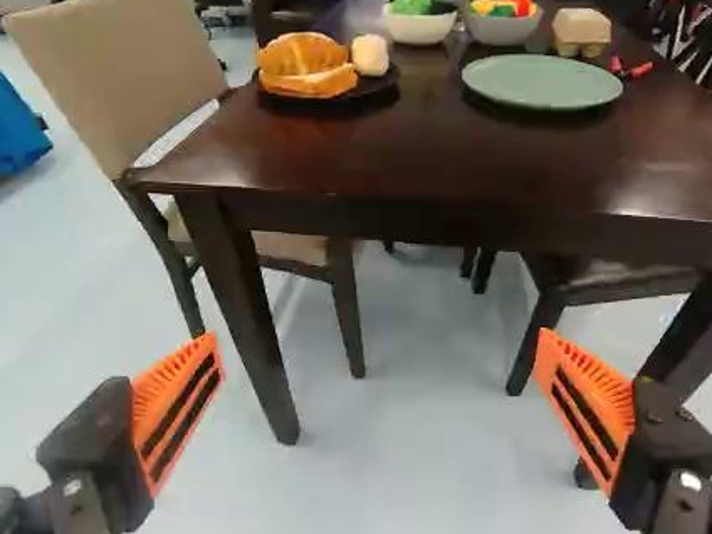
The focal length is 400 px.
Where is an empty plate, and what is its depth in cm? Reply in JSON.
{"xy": [543, 83], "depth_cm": 67.5}
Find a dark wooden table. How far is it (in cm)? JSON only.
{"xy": [499, 173], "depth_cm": 46.8}
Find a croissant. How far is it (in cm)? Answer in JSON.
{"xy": [301, 54], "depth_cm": 59.2}
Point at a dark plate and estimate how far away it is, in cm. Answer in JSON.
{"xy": [376, 89], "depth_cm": 63.4}
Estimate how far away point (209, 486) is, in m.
0.855
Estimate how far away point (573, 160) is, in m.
0.490
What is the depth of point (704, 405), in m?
0.980
